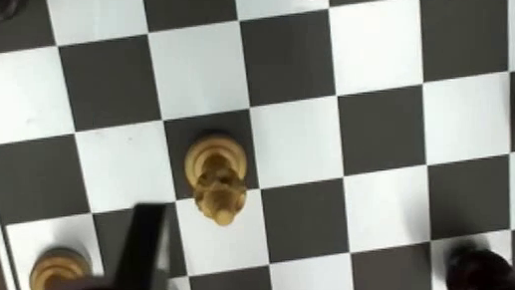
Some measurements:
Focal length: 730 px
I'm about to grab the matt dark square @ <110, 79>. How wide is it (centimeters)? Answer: 3.8 cm
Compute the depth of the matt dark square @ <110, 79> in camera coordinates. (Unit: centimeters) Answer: 32.3 cm
